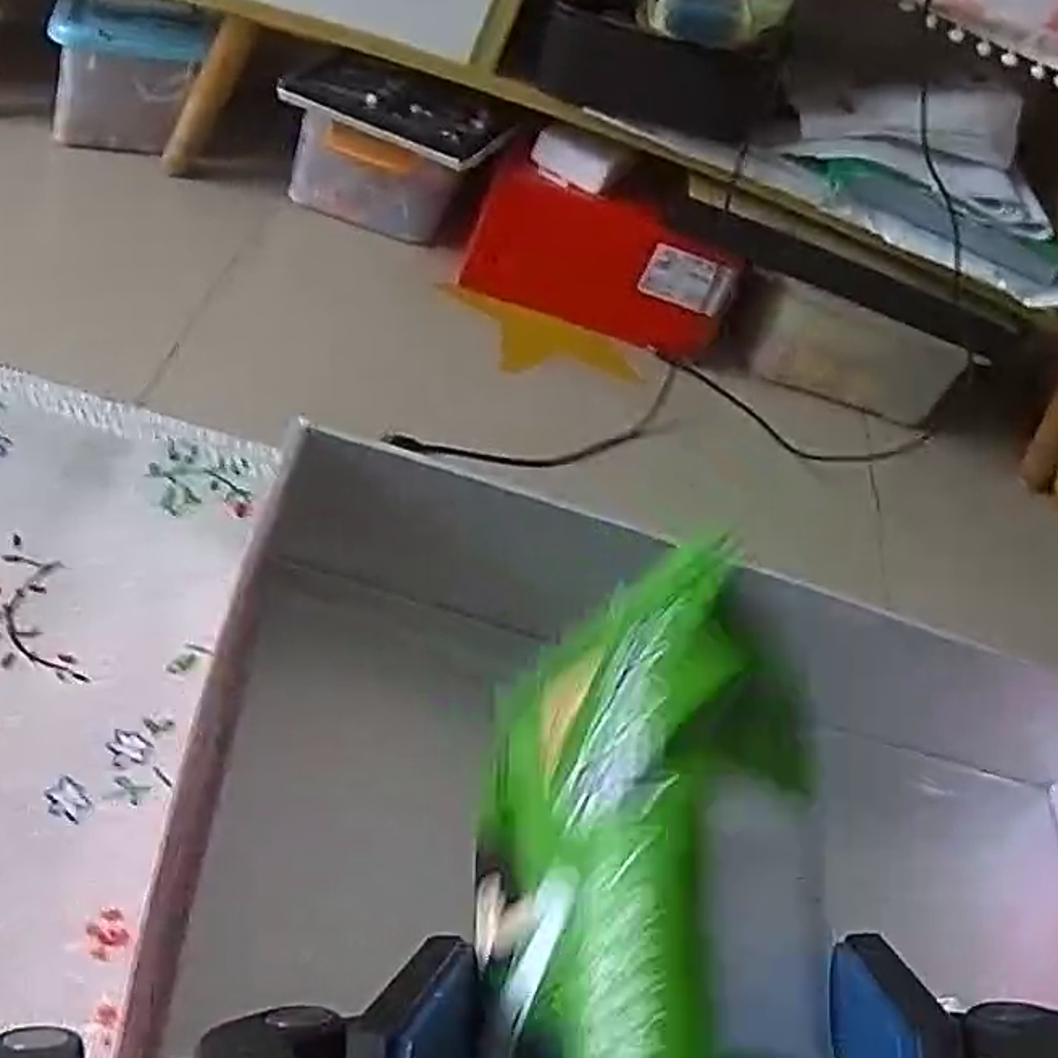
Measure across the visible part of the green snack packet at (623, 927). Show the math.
True size ≈ 4.0 cm
Edge pixels: (483, 939), (822, 911)
Size in pixels = √((822 − 483)² + (939 − 911)²) = 340 px
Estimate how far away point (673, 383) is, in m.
0.993
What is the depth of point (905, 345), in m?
1.024
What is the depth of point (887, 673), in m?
0.313
